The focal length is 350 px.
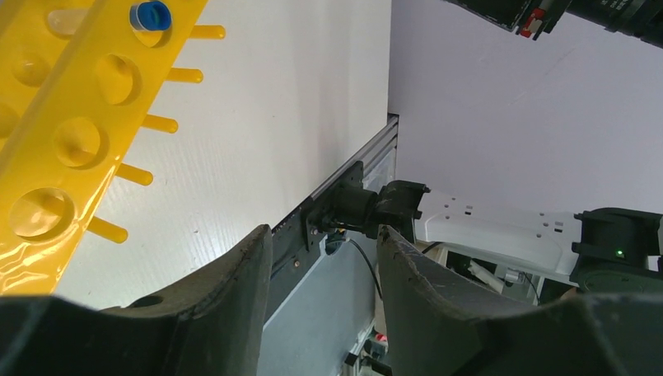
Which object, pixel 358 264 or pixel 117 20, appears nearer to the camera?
pixel 117 20

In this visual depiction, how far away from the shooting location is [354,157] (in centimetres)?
63.8

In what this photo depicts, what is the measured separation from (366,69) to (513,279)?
0.797m

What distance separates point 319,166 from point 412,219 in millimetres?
155

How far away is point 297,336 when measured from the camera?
578mm

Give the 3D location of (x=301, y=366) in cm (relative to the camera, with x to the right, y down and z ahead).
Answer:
(-5.4, 31.4, 61.8)

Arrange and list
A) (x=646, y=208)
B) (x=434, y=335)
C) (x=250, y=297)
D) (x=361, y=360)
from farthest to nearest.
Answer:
(x=361, y=360) > (x=646, y=208) > (x=250, y=297) > (x=434, y=335)

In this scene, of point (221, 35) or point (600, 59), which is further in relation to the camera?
point (600, 59)

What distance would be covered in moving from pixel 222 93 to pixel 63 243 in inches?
8.40

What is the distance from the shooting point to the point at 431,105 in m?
0.757

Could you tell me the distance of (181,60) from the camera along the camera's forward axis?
0.283 m

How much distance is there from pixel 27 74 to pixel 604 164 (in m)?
0.818

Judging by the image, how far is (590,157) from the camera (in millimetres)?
662

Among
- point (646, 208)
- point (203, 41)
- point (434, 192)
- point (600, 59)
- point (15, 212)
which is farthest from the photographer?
point (646, 208)

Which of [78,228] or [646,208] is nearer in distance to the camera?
[78,228]

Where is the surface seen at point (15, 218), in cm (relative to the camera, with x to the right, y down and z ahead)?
(-12.1, 1.1, 13.2)

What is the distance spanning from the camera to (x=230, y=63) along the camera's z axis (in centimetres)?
33.0

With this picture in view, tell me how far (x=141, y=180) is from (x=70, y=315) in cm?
17.0

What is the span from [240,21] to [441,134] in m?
0.556

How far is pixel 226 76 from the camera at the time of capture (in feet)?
1.079

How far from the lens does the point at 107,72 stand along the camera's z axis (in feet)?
0.502

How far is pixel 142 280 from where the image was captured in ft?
0.964

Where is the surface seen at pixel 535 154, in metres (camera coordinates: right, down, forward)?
(0.407, -0.067, 0.705)
